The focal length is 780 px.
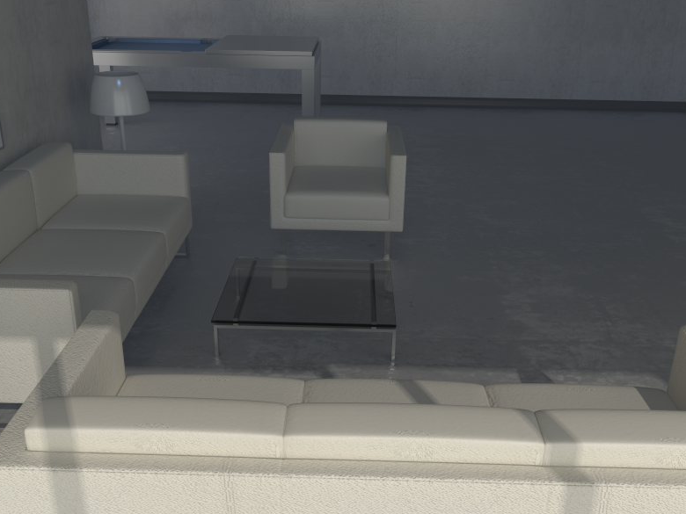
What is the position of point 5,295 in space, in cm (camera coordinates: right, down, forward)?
(-110, 13, 253)

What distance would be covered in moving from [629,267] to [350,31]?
5097 mm

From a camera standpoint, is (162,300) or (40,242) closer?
(40,242)

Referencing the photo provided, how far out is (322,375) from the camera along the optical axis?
3.20 m

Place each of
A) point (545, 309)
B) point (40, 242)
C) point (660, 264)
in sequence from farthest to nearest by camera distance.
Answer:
point (660, 264)
point (545, 309)
point (40, 242)

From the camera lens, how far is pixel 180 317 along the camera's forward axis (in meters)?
3.68

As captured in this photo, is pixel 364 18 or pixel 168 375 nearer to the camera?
pixel 168 375

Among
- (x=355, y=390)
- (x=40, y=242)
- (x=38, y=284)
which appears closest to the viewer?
(x=355, y=390)

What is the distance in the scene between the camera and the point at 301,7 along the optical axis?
8.48 meters

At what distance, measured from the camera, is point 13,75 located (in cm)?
398

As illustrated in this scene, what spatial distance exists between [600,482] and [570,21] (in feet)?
25.3

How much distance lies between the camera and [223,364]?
3275 millimetres

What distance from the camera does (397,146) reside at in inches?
175

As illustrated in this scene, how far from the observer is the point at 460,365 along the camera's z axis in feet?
10.8

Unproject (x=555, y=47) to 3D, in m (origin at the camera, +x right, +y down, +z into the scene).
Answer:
(2.30, -2.27, 8.58)

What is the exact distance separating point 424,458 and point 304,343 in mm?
1812

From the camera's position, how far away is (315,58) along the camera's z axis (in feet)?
21.1

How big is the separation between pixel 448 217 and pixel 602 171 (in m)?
1.86

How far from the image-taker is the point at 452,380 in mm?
3187

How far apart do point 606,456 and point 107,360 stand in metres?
1.39

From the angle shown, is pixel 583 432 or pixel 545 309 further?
pixel 545 309

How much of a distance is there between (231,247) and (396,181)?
105 centimetres

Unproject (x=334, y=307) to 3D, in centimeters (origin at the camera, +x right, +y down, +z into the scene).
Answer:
(-4, 22, 337)
